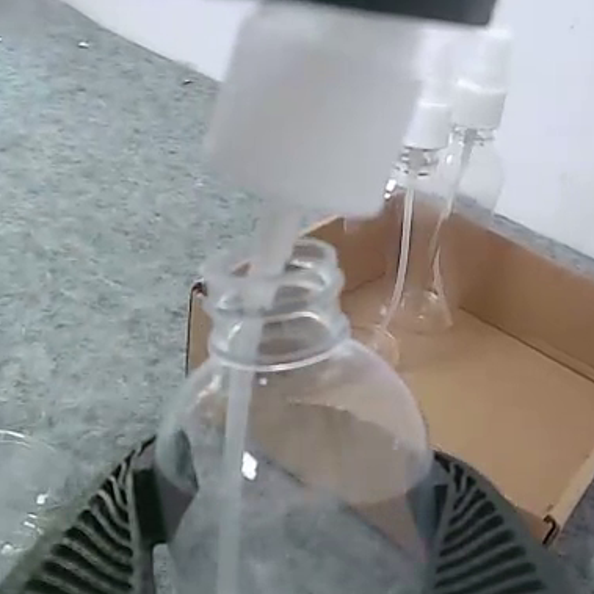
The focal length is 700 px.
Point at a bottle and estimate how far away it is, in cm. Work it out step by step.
Pixel: (322, 593)
Edges: (155, 465), (431, 462)
Apparent span = sqrt((431 - 155)^2 + (465 - 462)^2) = 276 px
Actual span: about 4.5 cm
Depth = focal length * actual span / apparent span = 700 * 4.5 / 276 = 11.4 cm
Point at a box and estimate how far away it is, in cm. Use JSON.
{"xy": [530, 389], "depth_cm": 35.4}
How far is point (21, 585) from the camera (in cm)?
8.8
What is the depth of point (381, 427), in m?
0.112
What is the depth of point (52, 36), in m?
0.637
